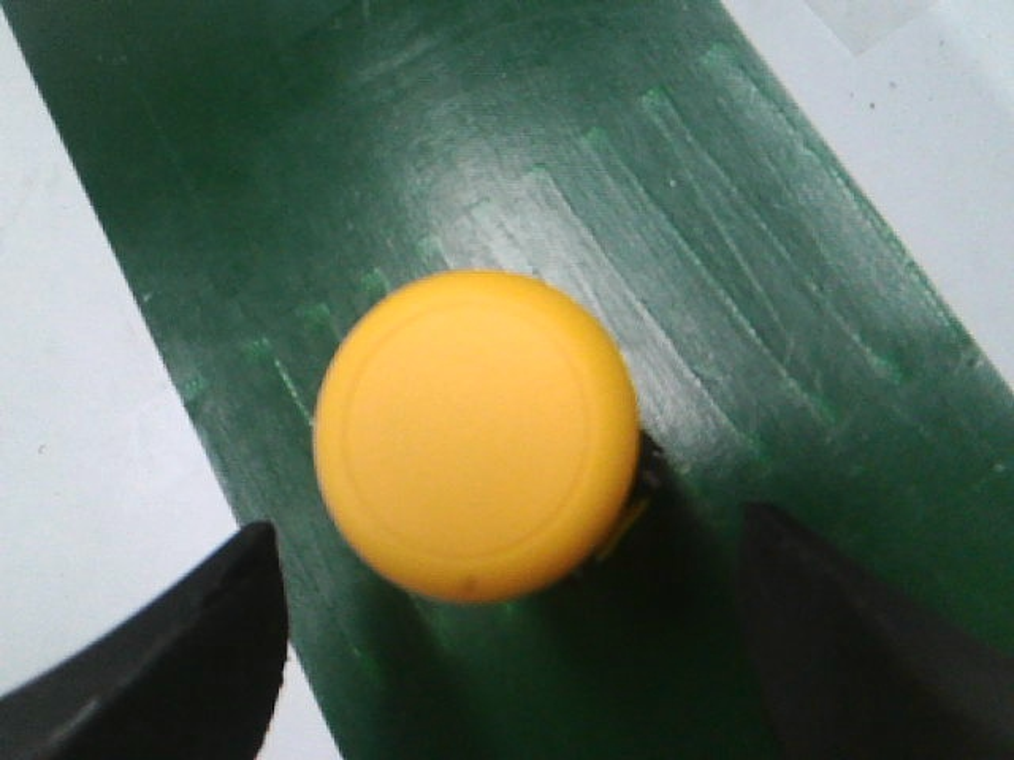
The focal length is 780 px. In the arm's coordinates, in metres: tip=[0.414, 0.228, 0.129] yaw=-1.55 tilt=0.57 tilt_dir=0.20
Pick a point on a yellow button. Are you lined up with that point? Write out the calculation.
Yellow button: at (477, 423)
Where the gripper would land: (522, 576)
Gap right in the picture ~ -0.003 m
Gap up in the picture ~ 0.020 m
Picture right, in the arm's axes = (cos(yaw), sin(yaw)) = (cos(-1.55), sin(-1.55)) = (0.021, -1.000)
Picture up, in the arm's axes = (-sin(yaw), cos(yaw)) = (1.000, 0.021)
Move = gap right * picture right + gap up * picture up = -0.003 * (0.021, -1.000) + 0.020 * (1.000, 0.021) = (0.020, 0.003) m
New position = tip + move = (0.414, 0.228) + (0.020, 0.003) = (0.434, 0.231) m
Distance to move = sqrt(0.020**2 + 0.003**2) = 0.02022 m
Lined up (within 0.02 m)? 0.02022 >= 0.02, so no
